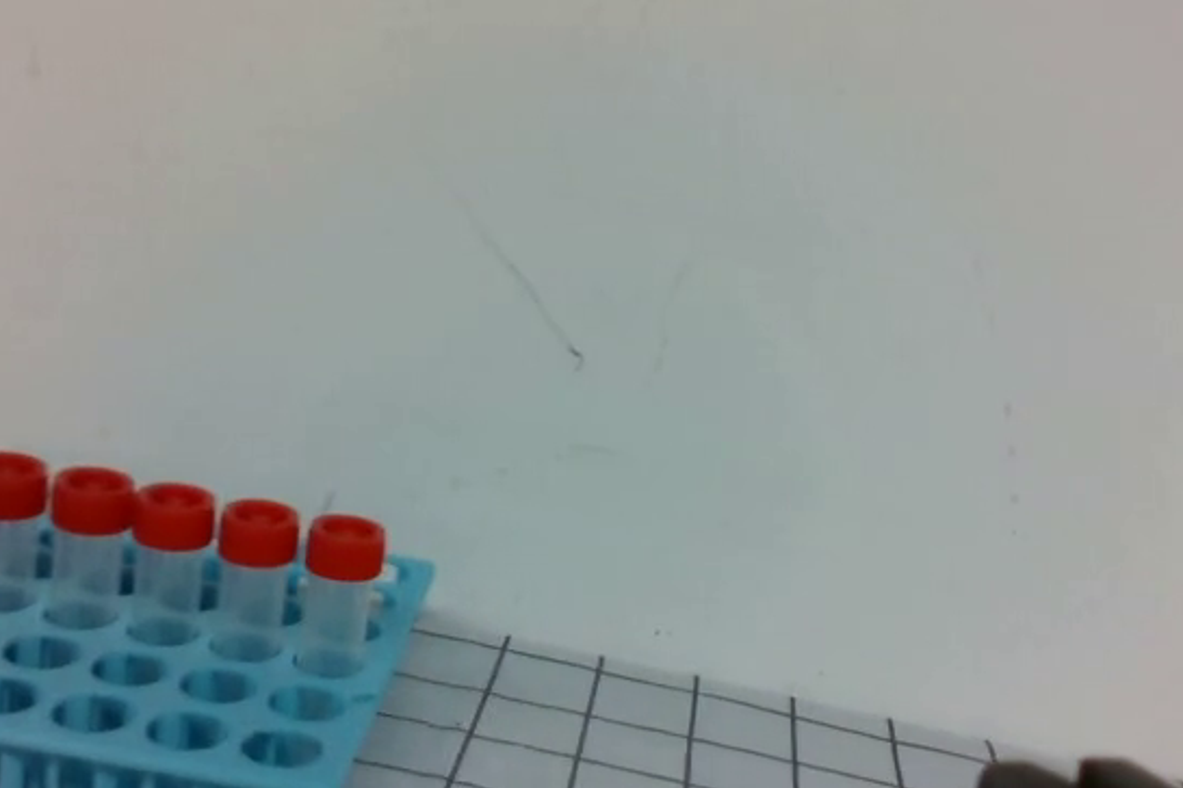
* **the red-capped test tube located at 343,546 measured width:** 1.0 in
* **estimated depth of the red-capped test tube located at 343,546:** 20.9 in
